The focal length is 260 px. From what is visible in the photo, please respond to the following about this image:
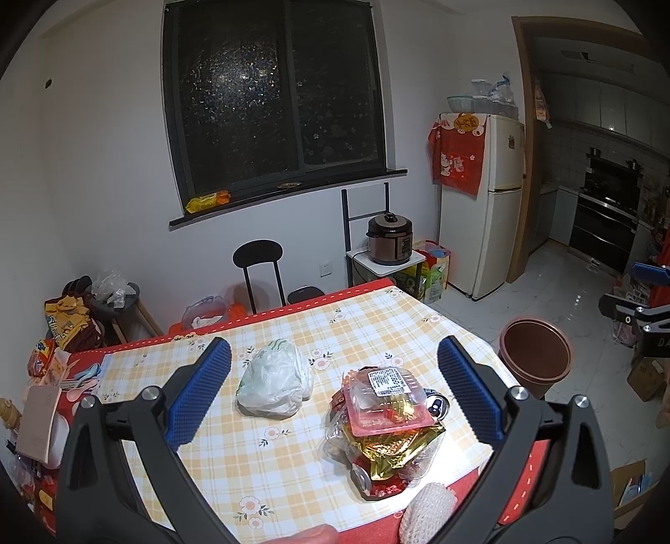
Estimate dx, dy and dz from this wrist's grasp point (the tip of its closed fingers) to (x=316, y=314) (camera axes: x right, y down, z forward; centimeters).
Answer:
(-5.5, 10.0, 62.7)

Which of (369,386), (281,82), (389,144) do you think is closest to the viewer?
(369,386)

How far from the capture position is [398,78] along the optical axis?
4.638 feet

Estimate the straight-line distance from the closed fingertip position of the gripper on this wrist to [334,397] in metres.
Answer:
0.373

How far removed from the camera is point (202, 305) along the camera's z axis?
1.404 meters

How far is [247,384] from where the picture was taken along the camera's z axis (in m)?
0.481

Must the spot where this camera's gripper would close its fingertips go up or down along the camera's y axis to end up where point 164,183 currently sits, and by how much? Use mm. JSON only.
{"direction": "up", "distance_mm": 481}

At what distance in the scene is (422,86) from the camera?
151.1 centimetres

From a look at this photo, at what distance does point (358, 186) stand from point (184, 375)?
168.4 centimetres

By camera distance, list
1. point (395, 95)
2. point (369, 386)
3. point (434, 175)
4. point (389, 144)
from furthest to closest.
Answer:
point (434, 175) > point (389, 144) > point (395, 95) > point (369, 386)

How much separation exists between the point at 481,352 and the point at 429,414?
0.257 metres

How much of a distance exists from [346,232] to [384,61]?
1307 mm

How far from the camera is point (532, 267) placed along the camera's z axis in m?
2.121

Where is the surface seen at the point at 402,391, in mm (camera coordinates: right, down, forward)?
(102, 187, 353)

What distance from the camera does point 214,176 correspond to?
51.45 inches

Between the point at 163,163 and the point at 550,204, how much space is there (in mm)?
3636

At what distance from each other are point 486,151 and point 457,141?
10.05 inches

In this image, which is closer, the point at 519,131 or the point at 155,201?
the point at 155,201

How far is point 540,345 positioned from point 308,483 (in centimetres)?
78.1

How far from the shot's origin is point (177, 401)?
0.069 meters

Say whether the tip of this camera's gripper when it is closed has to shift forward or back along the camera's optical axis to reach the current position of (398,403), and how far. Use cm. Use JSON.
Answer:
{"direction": "forward", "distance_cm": 21.7}

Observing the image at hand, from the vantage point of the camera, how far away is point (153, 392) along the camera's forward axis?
0.215 feet

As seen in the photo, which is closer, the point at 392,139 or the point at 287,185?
the point at 287,185

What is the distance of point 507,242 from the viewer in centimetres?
169.1

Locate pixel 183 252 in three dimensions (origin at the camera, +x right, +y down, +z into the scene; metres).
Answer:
(-0.854, -0.088, 1.277)

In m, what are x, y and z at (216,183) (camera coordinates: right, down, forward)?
(-0.686, -0.491, 1.331)

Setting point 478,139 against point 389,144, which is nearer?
point 478,139
